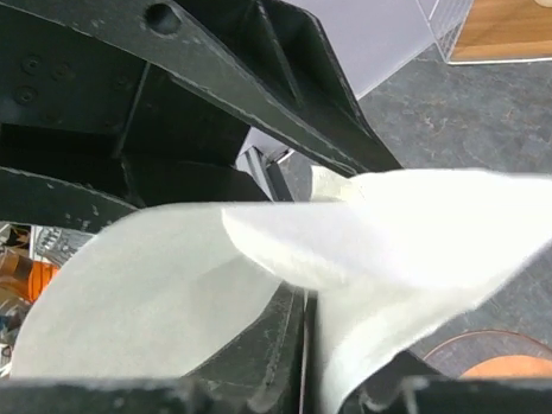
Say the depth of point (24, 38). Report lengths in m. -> The distance from the camera to point (24, 38) is 0.148 m.
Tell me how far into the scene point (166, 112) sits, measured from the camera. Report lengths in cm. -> From where the picture was taken, point (166, 112) is about 18.1 cm away.
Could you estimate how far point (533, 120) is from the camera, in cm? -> Measured from the camera, point (533, 120) is 59.7 cm away.
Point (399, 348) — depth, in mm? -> From the lens, point (399, 348) is about 89 mm away.
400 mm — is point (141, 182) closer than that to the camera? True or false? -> true
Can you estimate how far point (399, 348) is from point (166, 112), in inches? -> The distance from point (166, 112) to point (399, 348) is 4.9 in.
